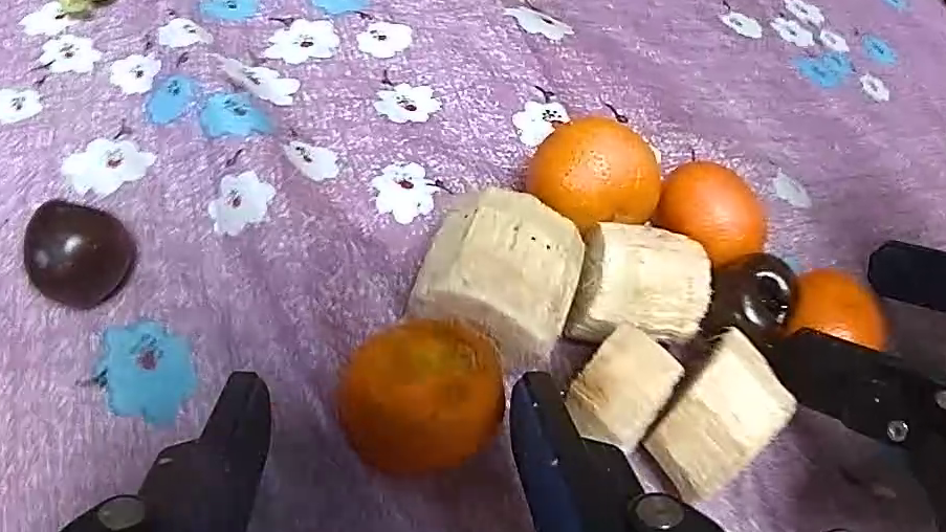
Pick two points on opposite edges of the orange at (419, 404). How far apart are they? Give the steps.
Actual span: about 3.2 cm
Endpoints: (419, 318), (419, 477)
Span in pixels = 477 - 318 = 159 px
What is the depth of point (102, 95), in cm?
19.5
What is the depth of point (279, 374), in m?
0.144
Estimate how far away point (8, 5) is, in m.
0.223
